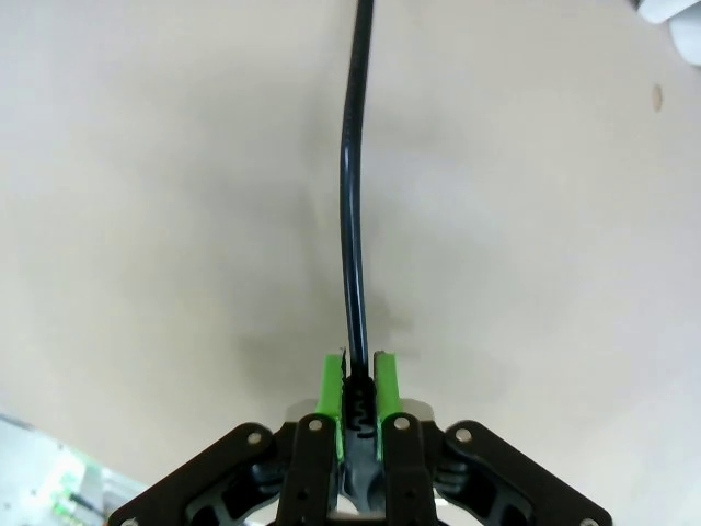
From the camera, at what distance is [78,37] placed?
13.9 centimetres

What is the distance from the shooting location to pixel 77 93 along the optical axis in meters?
0.149

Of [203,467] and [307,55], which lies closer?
[203,467]

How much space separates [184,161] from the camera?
0.164m

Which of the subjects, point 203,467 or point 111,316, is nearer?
point 203,467

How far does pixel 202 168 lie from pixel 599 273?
0.690 feet

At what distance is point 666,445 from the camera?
0.801 ft

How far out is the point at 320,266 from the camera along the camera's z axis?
0.182m

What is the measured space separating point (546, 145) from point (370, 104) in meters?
0.086

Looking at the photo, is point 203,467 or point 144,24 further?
point 144,24

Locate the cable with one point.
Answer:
(351,196)

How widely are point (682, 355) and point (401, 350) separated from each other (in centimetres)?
22.1

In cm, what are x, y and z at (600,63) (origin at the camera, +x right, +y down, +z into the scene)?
(12.8, -10.7, 15.4)

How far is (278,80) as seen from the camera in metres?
0.155

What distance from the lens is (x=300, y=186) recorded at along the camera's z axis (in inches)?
6.69

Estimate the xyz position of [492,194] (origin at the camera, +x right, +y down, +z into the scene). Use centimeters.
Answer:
(6.6, -3.6, 17.4)

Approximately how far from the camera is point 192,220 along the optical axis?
0.172m

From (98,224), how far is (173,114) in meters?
0.067
